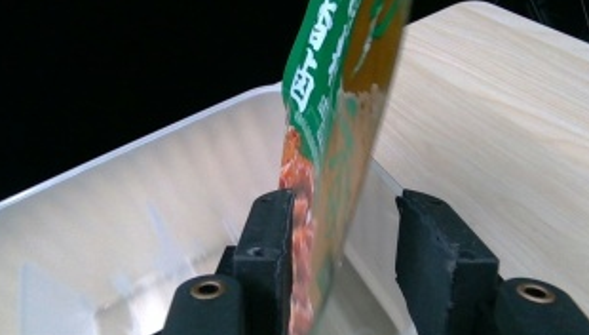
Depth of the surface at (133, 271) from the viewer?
259 millimeters
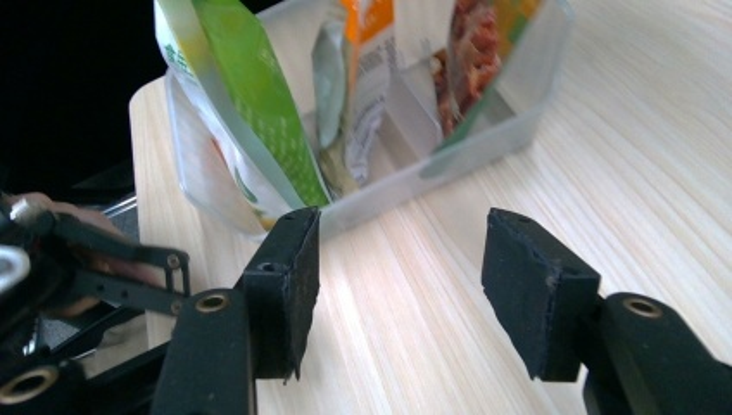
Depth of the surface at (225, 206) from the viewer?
238 millimeters
